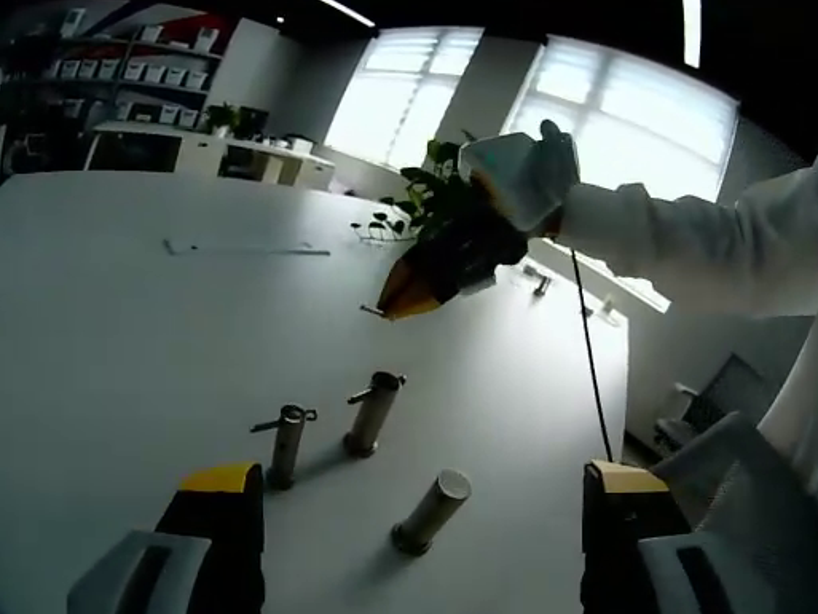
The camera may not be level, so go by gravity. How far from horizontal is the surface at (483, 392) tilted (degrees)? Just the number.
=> 0
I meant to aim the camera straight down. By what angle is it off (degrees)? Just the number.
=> 69
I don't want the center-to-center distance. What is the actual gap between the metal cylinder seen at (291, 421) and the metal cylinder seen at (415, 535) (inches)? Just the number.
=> 2.7
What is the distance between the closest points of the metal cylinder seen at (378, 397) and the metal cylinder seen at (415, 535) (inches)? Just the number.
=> 2.4
